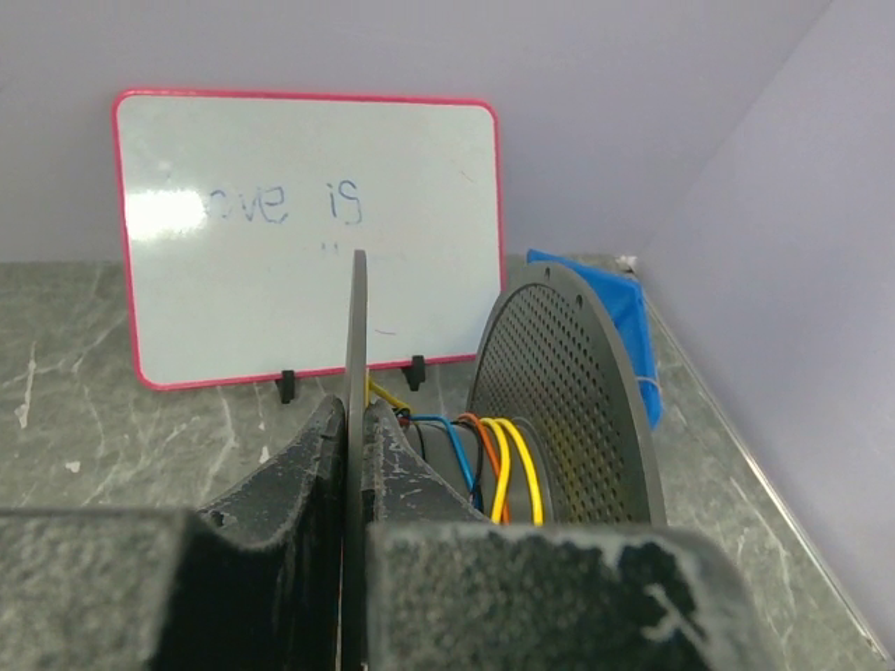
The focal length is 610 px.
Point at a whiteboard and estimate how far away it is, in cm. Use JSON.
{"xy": [273, 181], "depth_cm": 63.4}
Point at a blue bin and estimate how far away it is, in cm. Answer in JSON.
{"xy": [618, 292], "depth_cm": 76.1}
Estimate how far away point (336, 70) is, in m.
0.625
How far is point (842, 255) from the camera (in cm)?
69.7
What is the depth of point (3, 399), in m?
0.587
